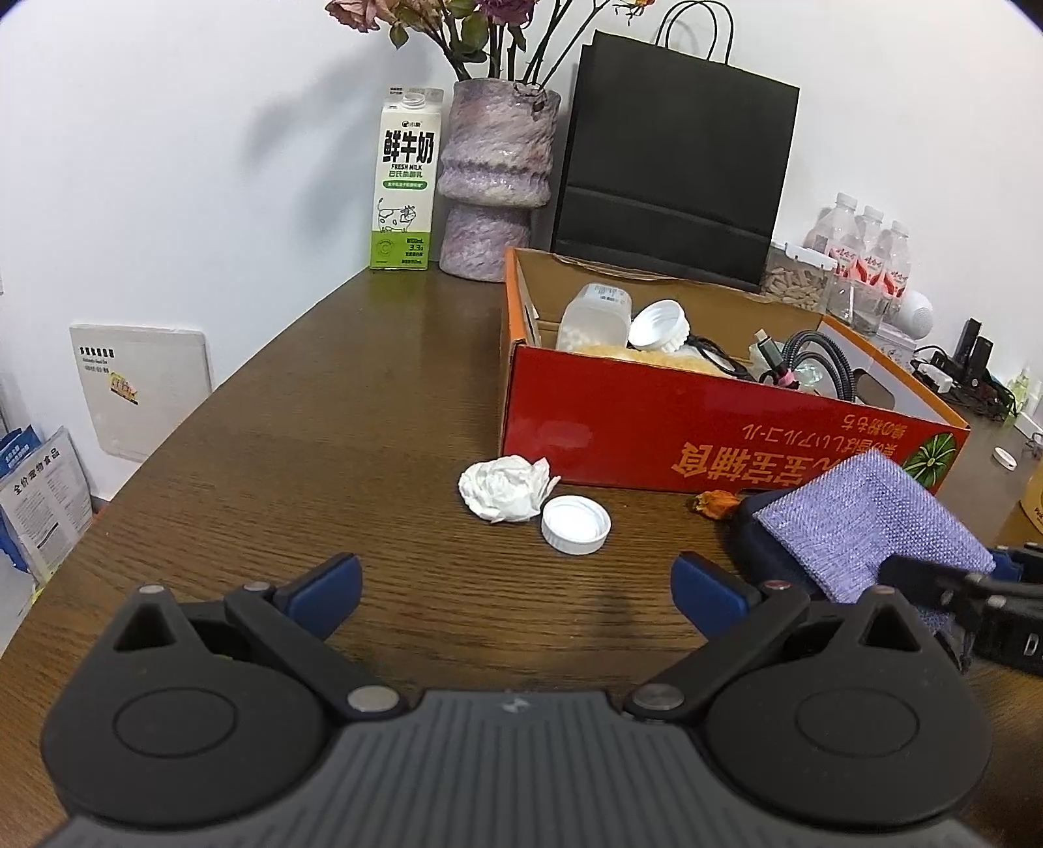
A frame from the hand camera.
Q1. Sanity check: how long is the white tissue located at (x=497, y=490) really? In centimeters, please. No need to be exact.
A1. close to 5 cm

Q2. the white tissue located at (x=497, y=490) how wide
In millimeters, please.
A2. It's about 29 mm across.

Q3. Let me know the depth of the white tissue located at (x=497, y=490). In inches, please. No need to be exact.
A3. Roughly 8 in.

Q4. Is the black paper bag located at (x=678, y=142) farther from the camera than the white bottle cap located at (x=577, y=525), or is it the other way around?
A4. the black paper bag

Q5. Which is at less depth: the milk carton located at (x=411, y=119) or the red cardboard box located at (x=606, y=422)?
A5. I'd say the red cardboard box.

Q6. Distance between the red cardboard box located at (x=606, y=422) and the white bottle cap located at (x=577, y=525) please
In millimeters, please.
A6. Looks like 49 mm.

